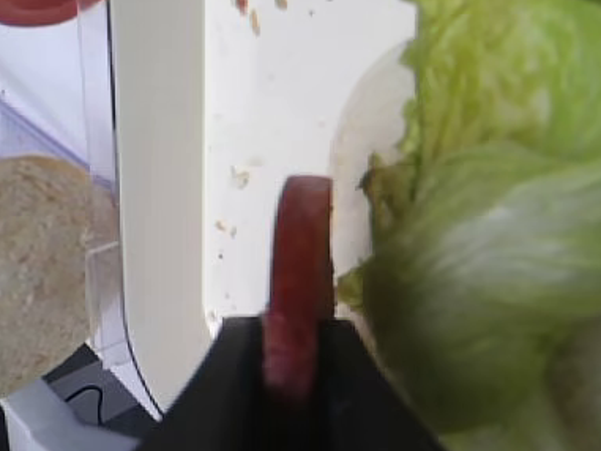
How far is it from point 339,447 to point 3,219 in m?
0.188

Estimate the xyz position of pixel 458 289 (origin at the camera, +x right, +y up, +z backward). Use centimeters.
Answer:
(2.3, -0.9, -11.3)

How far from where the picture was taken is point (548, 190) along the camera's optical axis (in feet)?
0.337

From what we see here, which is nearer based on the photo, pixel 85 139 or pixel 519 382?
pixel 519 382

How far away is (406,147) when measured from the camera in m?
0.133

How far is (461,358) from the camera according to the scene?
11.9 centimetres

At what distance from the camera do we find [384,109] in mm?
143

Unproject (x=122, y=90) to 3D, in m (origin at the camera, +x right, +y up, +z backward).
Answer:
(-0.048, 0.036, -0.205)

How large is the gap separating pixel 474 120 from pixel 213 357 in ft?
0.171

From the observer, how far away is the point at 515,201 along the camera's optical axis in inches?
4.17

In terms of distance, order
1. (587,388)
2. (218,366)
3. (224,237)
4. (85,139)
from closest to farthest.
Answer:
(218,366) < (587,388) < (224,237) < (85,139)

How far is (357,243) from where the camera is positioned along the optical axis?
15.8 centimetres

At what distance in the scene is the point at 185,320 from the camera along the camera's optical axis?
25.4cm

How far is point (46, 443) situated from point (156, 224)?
0.194 meters

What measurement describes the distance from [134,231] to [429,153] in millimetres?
125

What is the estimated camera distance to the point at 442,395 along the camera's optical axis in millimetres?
124

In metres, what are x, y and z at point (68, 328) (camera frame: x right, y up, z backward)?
(-0.083, -0.037, -0.281)

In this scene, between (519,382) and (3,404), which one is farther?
(3,404)

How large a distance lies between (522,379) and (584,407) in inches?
0.78

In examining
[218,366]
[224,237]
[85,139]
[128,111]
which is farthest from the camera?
[85,139]

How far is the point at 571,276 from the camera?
0.105 m

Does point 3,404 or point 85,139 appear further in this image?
point 3,404

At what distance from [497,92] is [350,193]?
0.163 feet
